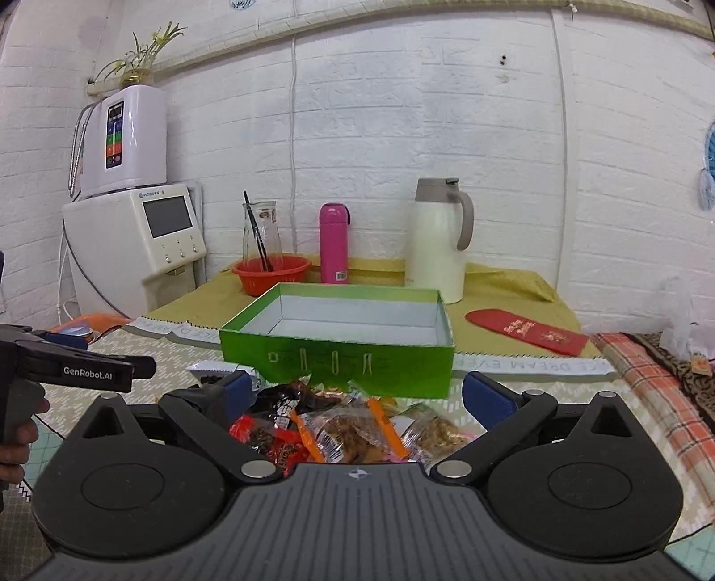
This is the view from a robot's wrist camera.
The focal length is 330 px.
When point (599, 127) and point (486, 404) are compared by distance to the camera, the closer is point (486, 404).
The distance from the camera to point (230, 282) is 80.2 cm.
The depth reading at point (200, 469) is 5.2 cm.
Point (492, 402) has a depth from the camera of 10.3 cm.
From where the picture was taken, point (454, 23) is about 58.0 cm away.
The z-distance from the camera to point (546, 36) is 53.3 cm.
